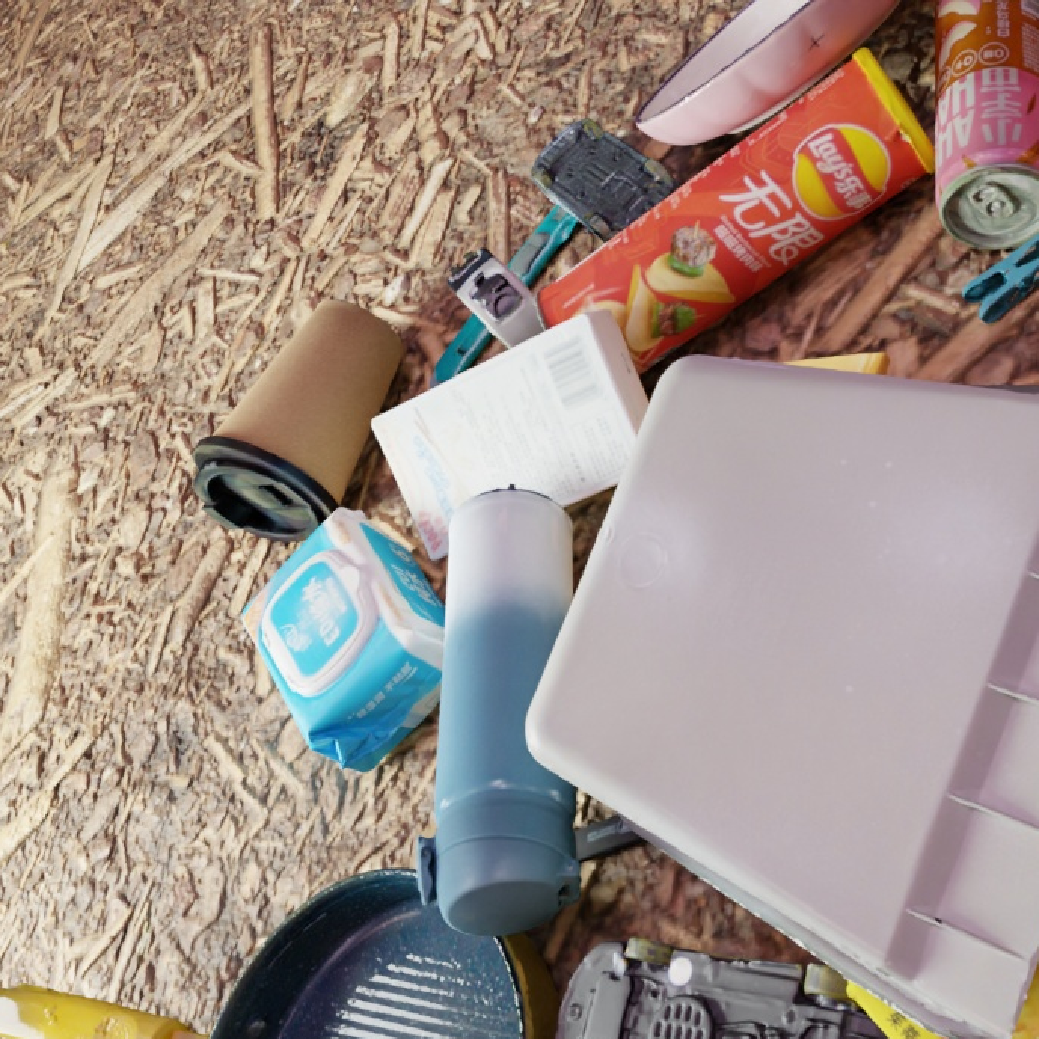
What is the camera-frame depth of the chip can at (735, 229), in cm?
72.0
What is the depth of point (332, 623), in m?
0.713
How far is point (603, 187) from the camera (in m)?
0.798
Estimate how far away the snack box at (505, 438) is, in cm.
72.4
